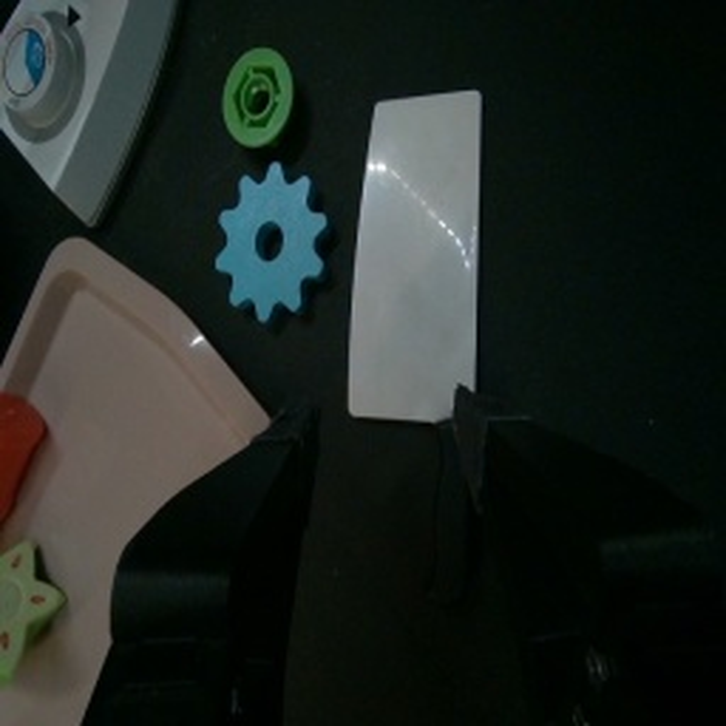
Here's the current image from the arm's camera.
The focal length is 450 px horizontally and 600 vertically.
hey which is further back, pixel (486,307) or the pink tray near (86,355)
pink tray near (86,355)

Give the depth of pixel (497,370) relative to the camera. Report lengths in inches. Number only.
7.3

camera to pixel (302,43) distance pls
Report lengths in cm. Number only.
21.7

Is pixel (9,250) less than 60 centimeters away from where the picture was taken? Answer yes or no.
Yes.

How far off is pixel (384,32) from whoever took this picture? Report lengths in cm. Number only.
20.7

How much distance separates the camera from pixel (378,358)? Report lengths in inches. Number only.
7.5

